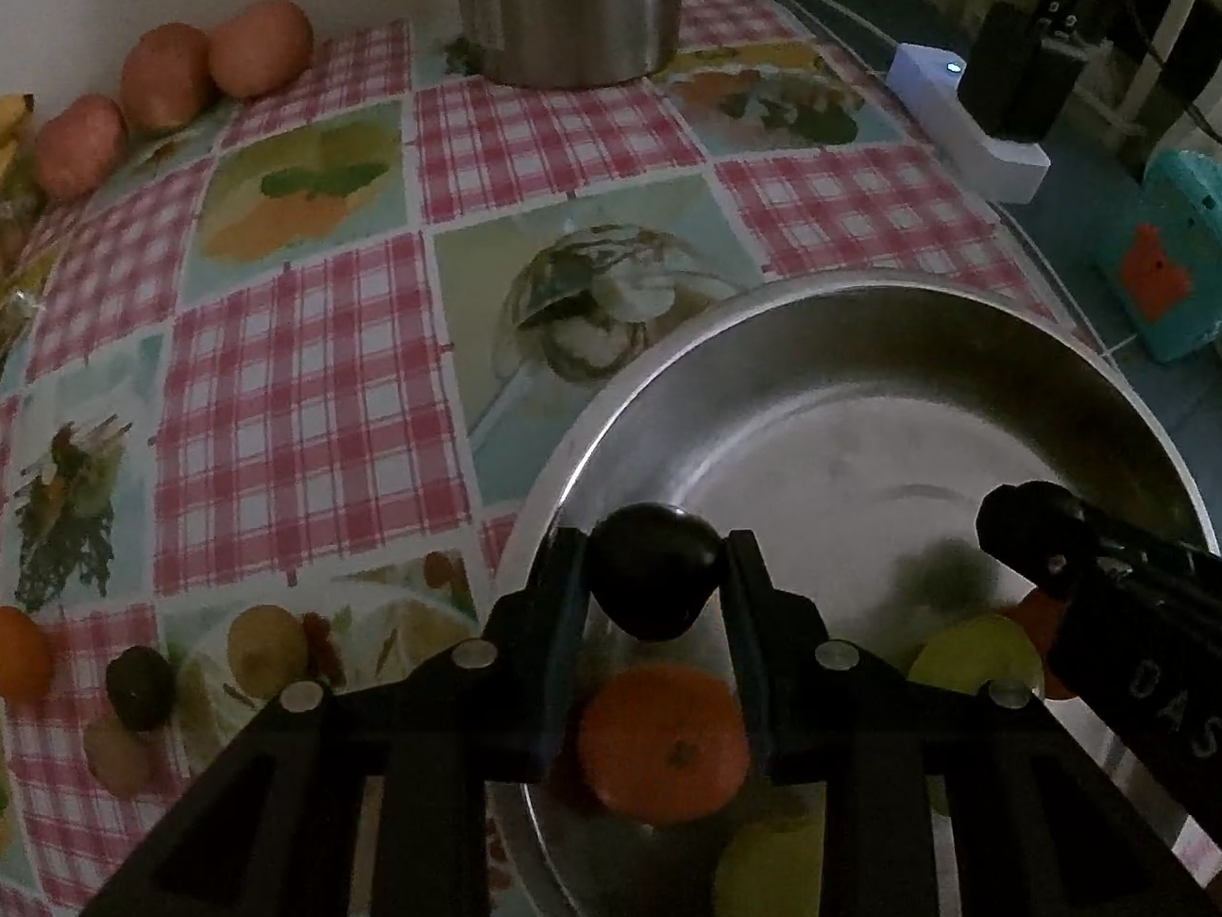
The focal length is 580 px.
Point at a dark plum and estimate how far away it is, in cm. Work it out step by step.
Location: (650, 573)
Edge pixels: (596, 527), (704, 605)
Span in the image = √((704 - 596)² + (605 - 527)²) = 133 px
Physical span ≈ 2.7 cm
Depth = focal length · physical span / span in the image = 580 · 2.7 / 133 = 11.8 cm
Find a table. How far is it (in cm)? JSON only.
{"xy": [297, 388], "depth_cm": 18.0}
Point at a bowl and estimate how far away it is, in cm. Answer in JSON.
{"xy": [826, 314], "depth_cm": 17.0}
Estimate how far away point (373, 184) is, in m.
0.232
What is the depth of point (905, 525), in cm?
16.6
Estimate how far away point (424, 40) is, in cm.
31.4
